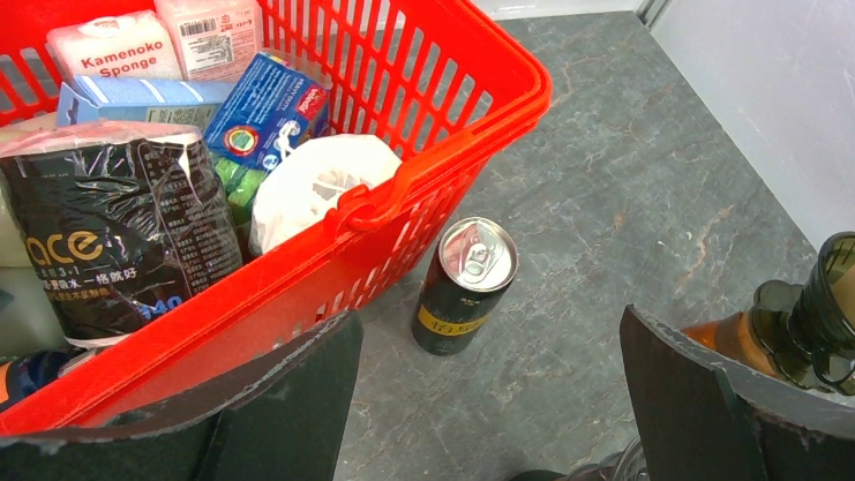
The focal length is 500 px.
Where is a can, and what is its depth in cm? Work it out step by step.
Location: (473, 261)
Edges: (428, 271), (495, 304)
Size in the image = √((495 − 428)² + (304 − 271)²) = 75 px
Actual size ≈ 5.0 cm
Depth = focal length × actual size / size in the image = 500 × 5.0 / 75 = 33.3 cm
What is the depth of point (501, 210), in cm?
53.6
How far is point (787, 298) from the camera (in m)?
0.396
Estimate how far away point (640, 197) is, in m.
0.608
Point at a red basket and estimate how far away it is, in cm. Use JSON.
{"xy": [450, 114], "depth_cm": 35.6}
